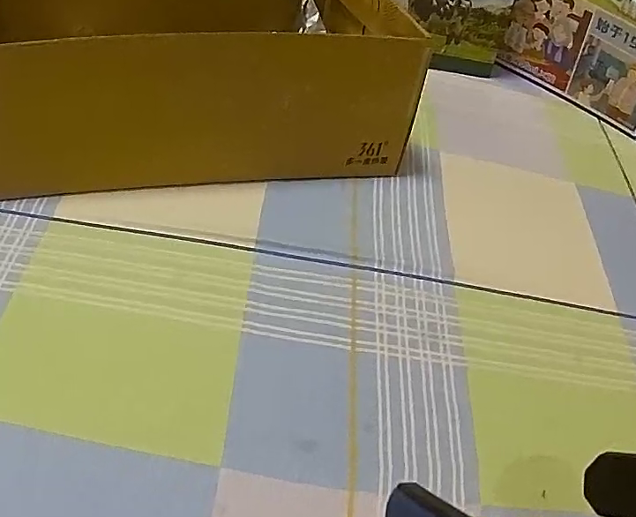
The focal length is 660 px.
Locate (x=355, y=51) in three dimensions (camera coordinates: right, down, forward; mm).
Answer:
(31, -148, 459)

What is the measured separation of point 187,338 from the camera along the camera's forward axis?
1.280ft

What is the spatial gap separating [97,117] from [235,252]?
0.437 feet

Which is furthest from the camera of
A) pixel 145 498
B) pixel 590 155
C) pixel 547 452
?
pixel 590 155

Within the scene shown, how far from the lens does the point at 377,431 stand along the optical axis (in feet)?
1.208

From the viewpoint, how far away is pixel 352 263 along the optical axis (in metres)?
0.471

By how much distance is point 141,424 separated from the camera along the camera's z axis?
0.338 metres

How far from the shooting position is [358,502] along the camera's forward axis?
0.330 m

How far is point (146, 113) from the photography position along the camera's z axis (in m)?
0.437

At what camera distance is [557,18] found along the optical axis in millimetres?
717

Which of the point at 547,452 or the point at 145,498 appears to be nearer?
the point at 145,498

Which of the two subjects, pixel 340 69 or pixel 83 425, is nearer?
pixel 83 425

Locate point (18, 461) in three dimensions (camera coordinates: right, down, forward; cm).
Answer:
(-15.2, 10.4, 30.3)

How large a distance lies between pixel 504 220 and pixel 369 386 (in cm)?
23.2

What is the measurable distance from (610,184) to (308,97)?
35.8 cm

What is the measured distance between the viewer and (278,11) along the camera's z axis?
0.640 metres

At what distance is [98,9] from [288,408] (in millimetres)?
428

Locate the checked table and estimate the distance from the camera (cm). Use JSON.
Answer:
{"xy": [103, 378], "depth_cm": 35.5}
